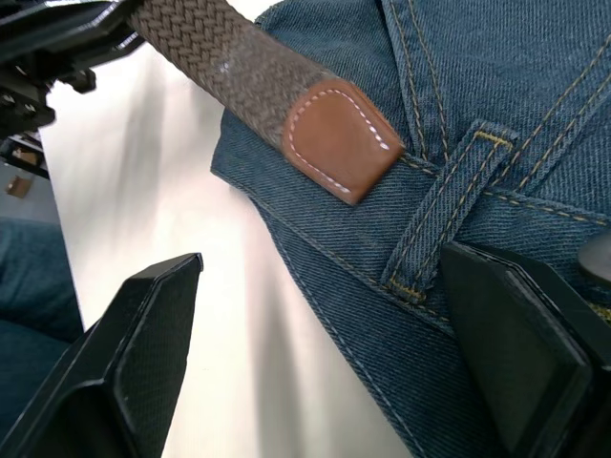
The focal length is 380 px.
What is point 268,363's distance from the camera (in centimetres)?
12.9

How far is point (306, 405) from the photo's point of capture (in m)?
0.114

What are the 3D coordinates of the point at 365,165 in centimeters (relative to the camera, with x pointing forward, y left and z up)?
(10.9, -1.7, 1.8)

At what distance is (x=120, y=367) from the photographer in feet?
0.186

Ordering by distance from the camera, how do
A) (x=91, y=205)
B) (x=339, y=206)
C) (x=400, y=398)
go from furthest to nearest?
(x=91, y=205), (x=339, y=206), (x=400, y=398)

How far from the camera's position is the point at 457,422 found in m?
0.082

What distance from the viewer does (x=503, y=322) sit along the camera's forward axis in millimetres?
67

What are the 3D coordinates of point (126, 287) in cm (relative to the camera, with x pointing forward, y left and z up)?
(7.6, 3.7, -1.2)

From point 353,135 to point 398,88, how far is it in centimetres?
2.5

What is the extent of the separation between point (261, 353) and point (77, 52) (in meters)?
0.133

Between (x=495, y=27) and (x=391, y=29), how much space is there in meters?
0.031

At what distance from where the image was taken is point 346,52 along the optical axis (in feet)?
0.440

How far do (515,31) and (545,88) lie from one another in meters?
0.024

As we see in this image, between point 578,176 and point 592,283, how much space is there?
0.027 m

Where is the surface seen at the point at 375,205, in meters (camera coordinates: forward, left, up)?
(0.109, -0.020, 0.007)

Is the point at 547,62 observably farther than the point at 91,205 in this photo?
No

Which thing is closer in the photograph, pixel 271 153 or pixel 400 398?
pixel 400 398

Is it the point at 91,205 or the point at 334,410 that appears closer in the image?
the point at 334,410

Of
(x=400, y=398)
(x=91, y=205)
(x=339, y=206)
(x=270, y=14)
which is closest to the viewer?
(x=400, y=398)

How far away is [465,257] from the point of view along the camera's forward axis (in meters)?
0.080

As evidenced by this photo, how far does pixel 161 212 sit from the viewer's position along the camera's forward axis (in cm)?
19.7

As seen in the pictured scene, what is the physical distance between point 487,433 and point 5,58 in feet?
0.610

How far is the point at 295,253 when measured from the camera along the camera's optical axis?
0.403ft
